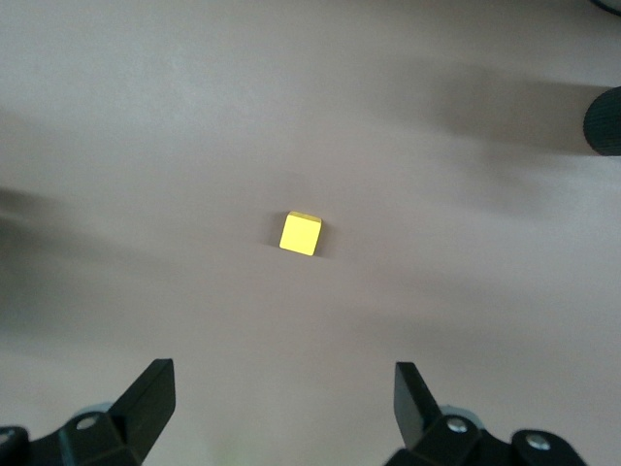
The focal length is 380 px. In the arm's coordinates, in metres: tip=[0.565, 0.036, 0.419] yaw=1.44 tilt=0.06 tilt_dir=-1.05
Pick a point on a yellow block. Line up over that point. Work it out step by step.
Yellow block: pixel (300, 232)
Where the gripper would land: (314, 237)
Gap right in the picture ≈ -0.020 m
Gap up in the picture ≈ 0.006 m
Picture right, in the arm's axes = (cos(yaw), sin(yaw)) = (cos(1.44), sin(1.44)) = (0.130, 0.991)
Picture up, in the arm's axes = (-sin(yaw), cos(yaw)) = (-0.991, 0.130)
Move = gap right × picture right + gap up × picture up = -0.020 × (0.130, 0.991) + 0.006 × (-0.991, 0.130) = (-0.009, -0.019) m
Goal = tip + move = (0.565, 0.036) + (-0.009, -0.019) = (0.556, 0.017) m
Length of the move = √((-0.009)² + (-0.019)²) = 0.021 m
Lined up to begin with (within 0.02 m)? 0.021 ≥ 0.02, so no
